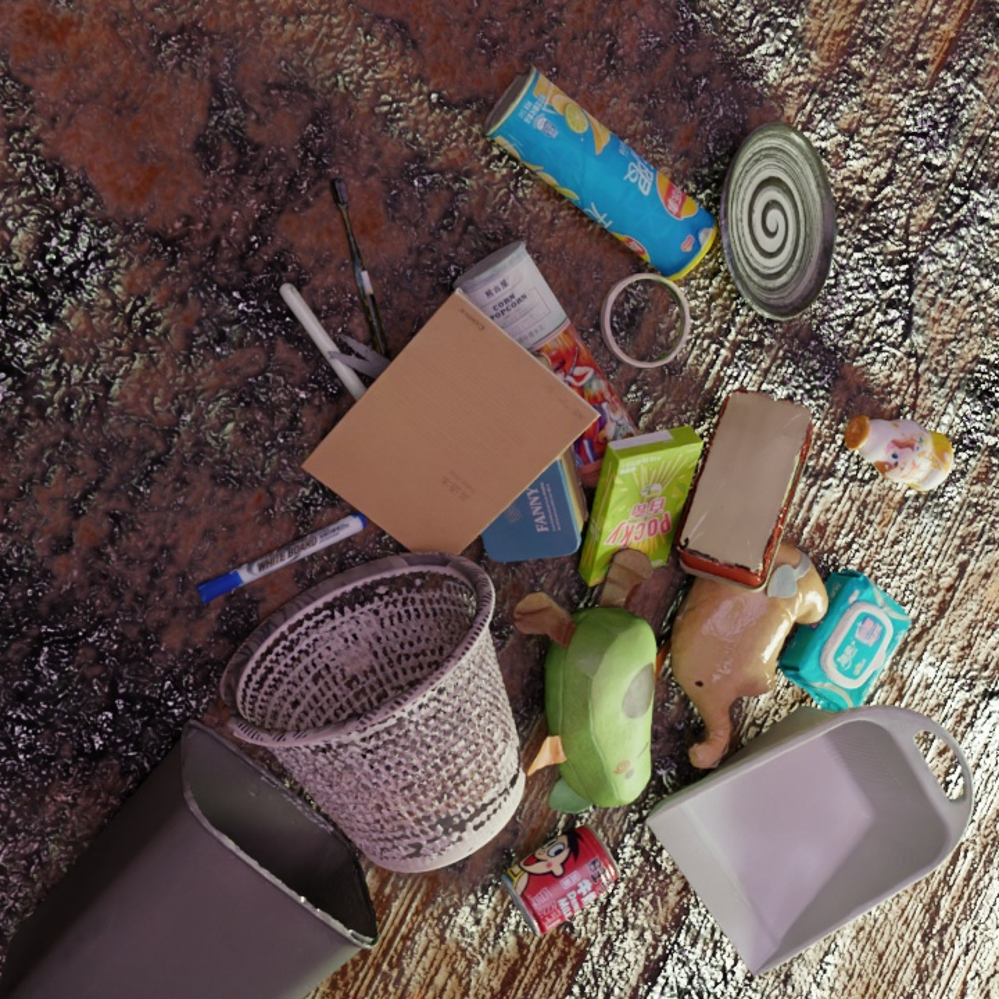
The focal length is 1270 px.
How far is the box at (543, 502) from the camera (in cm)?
107.6
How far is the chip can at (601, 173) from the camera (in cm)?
109.7
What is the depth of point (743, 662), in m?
1.16
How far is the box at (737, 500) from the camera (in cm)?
115.1
